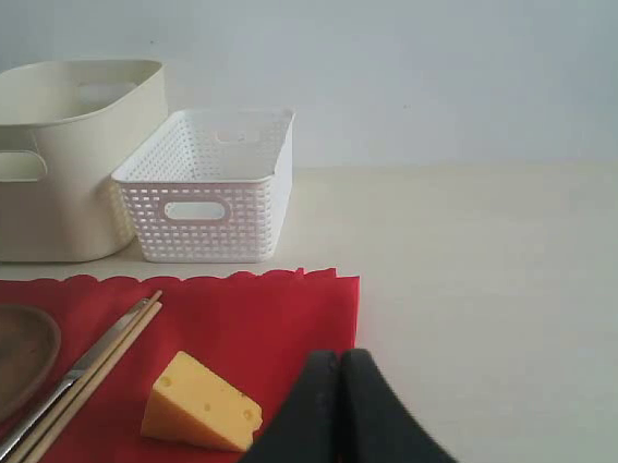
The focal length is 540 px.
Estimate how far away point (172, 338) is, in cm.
41.9
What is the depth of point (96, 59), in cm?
64.5
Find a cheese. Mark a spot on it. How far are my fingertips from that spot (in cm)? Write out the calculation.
Where the fingertips would meet: pixel (338, 390), depth ≈ 12.0 cm
Cheese: pixel (201, 402), depth ≈ 32.7 cm
Ahead = object depth − fingertip depth = 32.7 − 12.0 = 20.7 cm
Right of the fingertips ≈ -8.1 cm
Down from the fingertips ≈ 6.5 cm
Distance = √(ahead² + right² + down²) = √(20.7² + (-8.1)² + 6.5²) = 23.2 cm
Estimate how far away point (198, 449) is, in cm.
33.1
